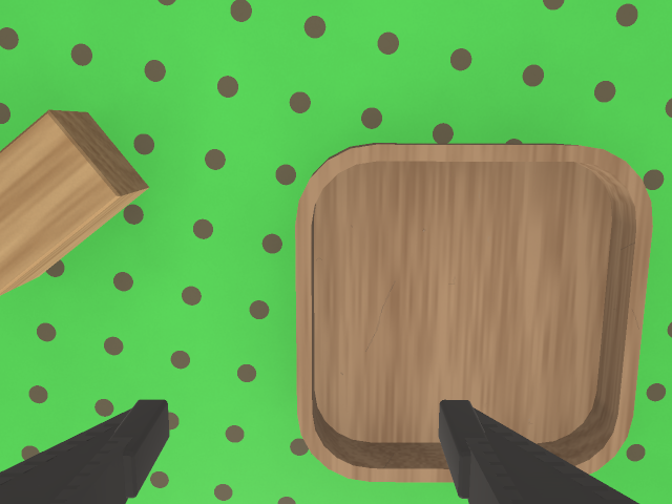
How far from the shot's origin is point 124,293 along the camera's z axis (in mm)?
240

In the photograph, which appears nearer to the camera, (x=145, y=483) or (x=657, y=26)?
(x=657, y=26)

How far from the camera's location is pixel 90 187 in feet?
0.66

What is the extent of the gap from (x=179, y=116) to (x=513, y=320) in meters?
0.15

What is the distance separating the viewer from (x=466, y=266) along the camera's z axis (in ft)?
0.77

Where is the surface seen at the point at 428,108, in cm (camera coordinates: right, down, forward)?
(3.4, -5.2, 22.5)

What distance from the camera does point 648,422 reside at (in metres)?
0.25

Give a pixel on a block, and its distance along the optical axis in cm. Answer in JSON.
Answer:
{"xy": [58, 192], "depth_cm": 20.0}

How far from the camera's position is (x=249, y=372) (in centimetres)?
24.6

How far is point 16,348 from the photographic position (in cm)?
24.5

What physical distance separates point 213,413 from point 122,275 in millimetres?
65

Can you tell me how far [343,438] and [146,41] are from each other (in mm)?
166

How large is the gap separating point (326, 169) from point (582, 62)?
10.0cm

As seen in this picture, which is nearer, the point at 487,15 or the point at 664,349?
the point at 487,15

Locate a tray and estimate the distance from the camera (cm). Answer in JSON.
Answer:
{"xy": [467, 300], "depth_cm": 23.6}

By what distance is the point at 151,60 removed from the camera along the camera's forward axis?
0.22m

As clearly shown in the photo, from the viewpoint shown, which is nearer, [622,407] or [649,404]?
[622,407]

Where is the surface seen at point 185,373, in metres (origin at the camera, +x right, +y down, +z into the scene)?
(-0.059, 0.048, 0.246)

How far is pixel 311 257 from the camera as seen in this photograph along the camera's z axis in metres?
0.21
